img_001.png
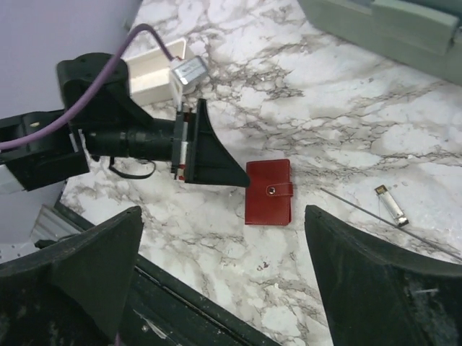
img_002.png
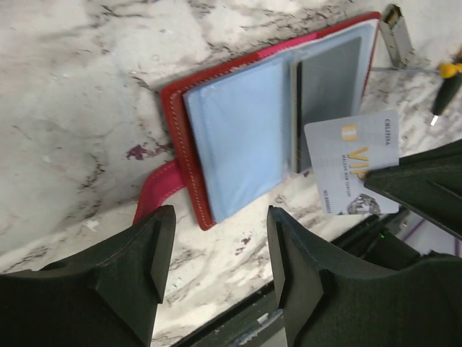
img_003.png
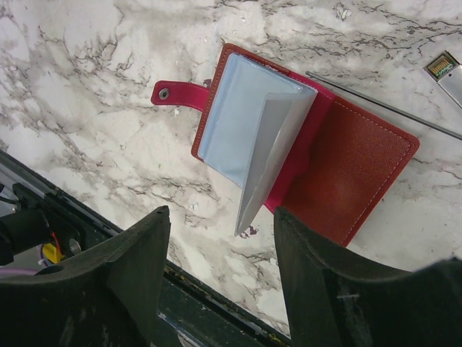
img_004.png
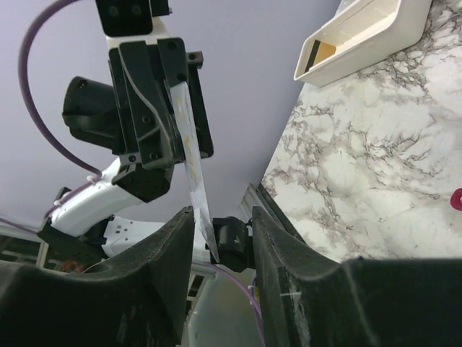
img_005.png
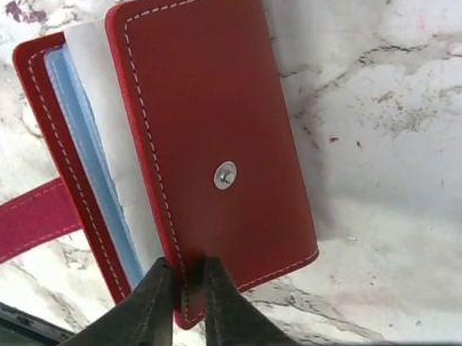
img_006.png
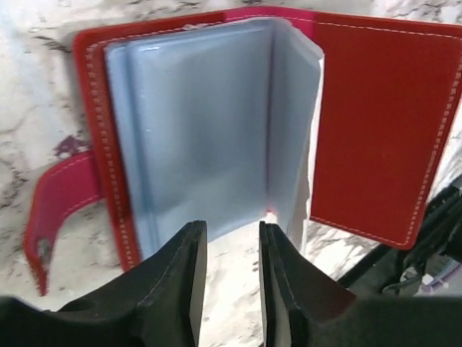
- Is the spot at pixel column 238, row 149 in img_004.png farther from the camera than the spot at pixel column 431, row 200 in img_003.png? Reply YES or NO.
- YES.
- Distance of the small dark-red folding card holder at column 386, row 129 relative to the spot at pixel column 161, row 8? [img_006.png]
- 100 millimeters.
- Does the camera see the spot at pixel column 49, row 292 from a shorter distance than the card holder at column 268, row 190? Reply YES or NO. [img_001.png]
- YES.
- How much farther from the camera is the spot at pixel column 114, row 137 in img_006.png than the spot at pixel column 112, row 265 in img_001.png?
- 27 millimeters.
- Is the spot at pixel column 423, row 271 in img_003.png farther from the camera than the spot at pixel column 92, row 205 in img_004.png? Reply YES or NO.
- NO.
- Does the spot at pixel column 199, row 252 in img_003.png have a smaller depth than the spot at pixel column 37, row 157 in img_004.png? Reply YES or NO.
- YES.
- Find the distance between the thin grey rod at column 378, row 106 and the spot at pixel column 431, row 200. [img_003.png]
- 69 millimeters.
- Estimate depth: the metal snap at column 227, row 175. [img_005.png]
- 140 millimeters.
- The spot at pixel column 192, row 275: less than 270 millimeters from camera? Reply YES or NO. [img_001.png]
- NO.
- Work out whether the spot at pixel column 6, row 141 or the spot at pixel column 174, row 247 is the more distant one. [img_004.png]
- The spot at pixel column 6, row 141.
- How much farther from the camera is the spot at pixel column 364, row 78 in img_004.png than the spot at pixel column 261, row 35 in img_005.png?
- 345 millimeters.
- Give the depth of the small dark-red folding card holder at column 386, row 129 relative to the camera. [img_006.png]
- 160 millimeters.
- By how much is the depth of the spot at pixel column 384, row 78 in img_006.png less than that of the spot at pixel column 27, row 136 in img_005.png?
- 88 millimeters.
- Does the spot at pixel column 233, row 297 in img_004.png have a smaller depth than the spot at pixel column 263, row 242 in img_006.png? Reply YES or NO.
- NO.
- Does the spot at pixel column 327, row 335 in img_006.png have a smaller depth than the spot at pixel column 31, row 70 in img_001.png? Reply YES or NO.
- YES.
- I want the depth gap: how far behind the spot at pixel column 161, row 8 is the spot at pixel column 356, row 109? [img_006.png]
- 24 millimeters.
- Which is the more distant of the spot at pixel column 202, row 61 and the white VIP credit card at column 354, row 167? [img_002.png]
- The white VIP credit card at column 354, row 167.
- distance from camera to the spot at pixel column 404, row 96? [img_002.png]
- 280 millimeters.
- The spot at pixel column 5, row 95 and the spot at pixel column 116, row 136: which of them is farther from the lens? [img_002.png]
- The spot at pixel column 116, row 136.
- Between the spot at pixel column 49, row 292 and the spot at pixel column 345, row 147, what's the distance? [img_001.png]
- 418 millimeters.
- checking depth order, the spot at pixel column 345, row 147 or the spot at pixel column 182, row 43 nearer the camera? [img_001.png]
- The spot at pixel column 345, row 147.
